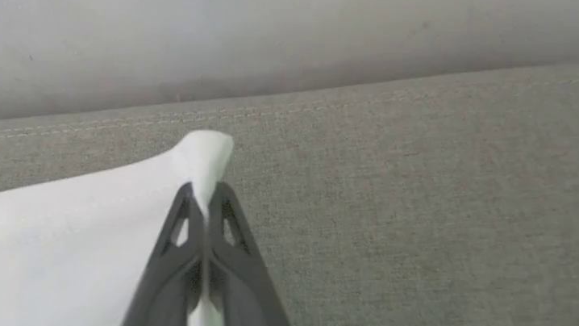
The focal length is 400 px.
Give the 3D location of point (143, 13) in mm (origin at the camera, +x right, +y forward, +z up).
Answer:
(-85, 218, 88)

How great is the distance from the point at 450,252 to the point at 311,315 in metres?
0.058

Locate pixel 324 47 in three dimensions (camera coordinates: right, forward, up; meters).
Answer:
(0.022, 0.274, 0.078)

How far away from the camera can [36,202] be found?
0.158m

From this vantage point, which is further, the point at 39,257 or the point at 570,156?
the point at 570,156

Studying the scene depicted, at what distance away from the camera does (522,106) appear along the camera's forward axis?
199 mm

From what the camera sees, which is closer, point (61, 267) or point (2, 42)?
point (61, 267)

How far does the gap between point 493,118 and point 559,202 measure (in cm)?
4.2

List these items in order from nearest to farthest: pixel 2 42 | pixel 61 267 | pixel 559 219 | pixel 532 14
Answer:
pixel 61 267, pixel 559 219, pixel 2 42, pixel 532 14

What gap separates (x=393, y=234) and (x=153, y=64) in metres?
0.195

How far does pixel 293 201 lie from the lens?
171 mm

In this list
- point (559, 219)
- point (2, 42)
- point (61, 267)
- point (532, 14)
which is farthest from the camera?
point (532, 14)

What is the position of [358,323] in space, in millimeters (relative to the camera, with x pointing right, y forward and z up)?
(23, 151, -57)

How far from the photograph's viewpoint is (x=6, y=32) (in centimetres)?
21.6

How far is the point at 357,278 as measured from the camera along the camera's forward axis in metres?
0.158

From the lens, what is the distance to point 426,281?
16.0cm

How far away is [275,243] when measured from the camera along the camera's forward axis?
16.1 cm

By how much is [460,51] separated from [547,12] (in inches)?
2.01

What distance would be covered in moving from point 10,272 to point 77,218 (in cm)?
3.7

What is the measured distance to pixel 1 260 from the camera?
0.502 feet

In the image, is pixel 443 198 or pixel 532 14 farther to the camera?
pixel 532 14

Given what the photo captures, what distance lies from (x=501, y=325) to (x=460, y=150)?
0.069 metres

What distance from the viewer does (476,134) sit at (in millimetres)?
191
